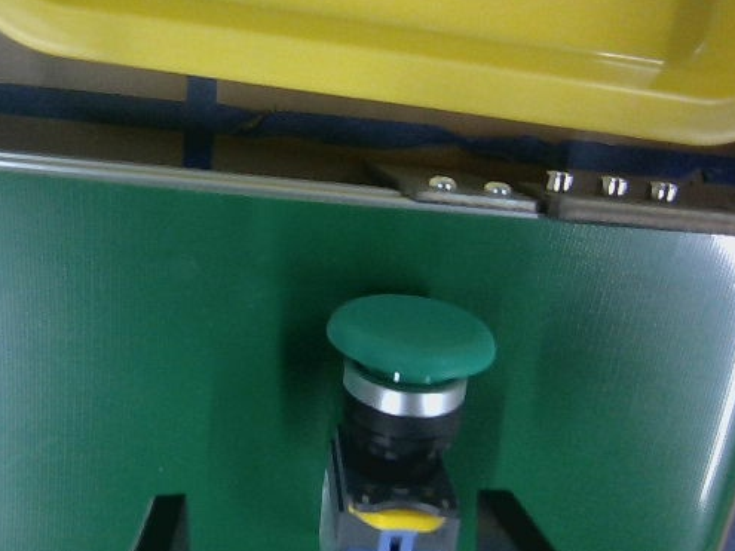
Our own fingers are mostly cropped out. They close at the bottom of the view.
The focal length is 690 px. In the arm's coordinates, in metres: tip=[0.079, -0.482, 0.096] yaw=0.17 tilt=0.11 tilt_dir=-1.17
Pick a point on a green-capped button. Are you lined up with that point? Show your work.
Green-capped button: at (410, 339)
Spot straight below the gripper: (326, 505)
Gap right in the picture ~ 0.021 m
Gap up in the picture ~ 0.039 m
Picture right, in the arm's axes = (cos(yaw), sin(yaw)) = (cos(0.17), sin(0.17)) = (0.986, 0.169)
Picture up, in the arm's axes = (-sin(yaw), cos(yaw)) = (-0.169, 0.986)
Move = gap right * picture right + gap up * picture up = 0.021 * (0.986, 0.169) + 0.039 * (-0.169, 0.986) = (0.014, 0.042) m
Target = tip + move = (0.079, -0.482) + (0.014, 0.042) = (0.093, -0.440) m
Distance to move = sqrt(0.014**2 + 0.042**2) = 0.044 m
Lined up (within 0.02 m)? 0.044 >= 0.02, so no
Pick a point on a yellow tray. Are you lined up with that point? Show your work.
Yellow tray: at (594, 24)
Spot straight below the gripper: (326, 505)
Gap right in the picture ~ 0.097 m
Gap up in the picture ~ 0.119 m
Picture right, in the arm's axes = (cos(yaw), sin(yaw)) = (cos(0.17), sin(0.17)) = (0.986, 0.169)
Picture up, in the arm's axes = (-sin(yaw), cos(yaw)) = (-0.169, 0.986)
Move = gap right * picture right + gap up * picture up = 0.097 * (0.986, 0.169) + 0.119 * (-0.169, 0.986) = (0.076, 0.134) m
Target = tip + move = (0.079, -0.482) + (0.076, 0.134) = (0.155, -0.348) m
Distance to move = sqrt(0.076**2 + 0.134**2) = 0.154 m
Lined up (within 0.02 m)? 0.154 >= 0.02, so no
